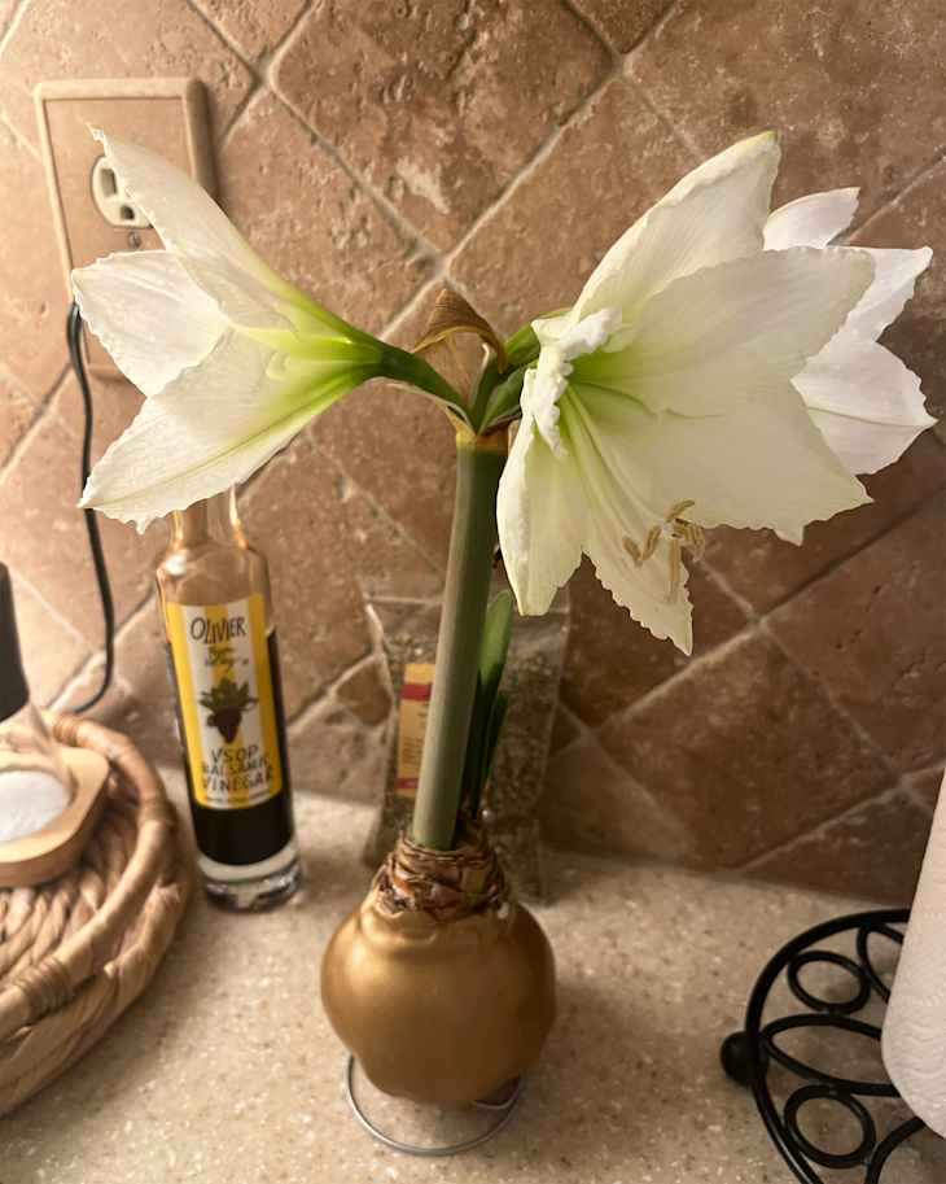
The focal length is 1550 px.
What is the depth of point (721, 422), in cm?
51.8
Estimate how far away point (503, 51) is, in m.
0.679
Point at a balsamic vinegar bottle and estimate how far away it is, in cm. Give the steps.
Location: (231, 704)
Edges: (204, 502), (254, 907)
Size in the image = sqrt((254 - 204)^2 + (907 - 502)^2) = 408 px
True size: about 19.4 cm
Distance = focal length * true size / size in the image = 1550 * 19.4 / 408 = 73.7 cm
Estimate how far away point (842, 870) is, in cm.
78.9
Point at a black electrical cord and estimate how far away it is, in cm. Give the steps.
Location: (90, 515)
Edges: (74, 301), (97, 702)
Size in the image = sqrt((97 - 74)^2 + (702 - 301)^2) = 402 px
True size: about 21.3 cm
Distance = focal length * true size / size in the image = 1550 * 21.3 / 402 = 82.1 cm
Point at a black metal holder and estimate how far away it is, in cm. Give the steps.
Location: (819, 1013)
Edges: (814, 1182), (824, 922)
Size in the image = sqrt((824 - 814)^2 + (1182 - 922)^2) = 260 px
True size: about 11.3 cm
Distance = focal length * true size / size in the image = 1550 * 11.3 / 260 = 67.4 cm
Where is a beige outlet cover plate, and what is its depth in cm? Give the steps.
Location: (79, 153)
Edges: (90, 368), (139, 78)
Size in the image = sqrt((139 - 90)^2 + (368 - 78)^2) = 294 px
True size: about 13.9 cm
Distance = focal length * true size / size in the image = 1550 * 13.9 / 294 = 73.3 cm
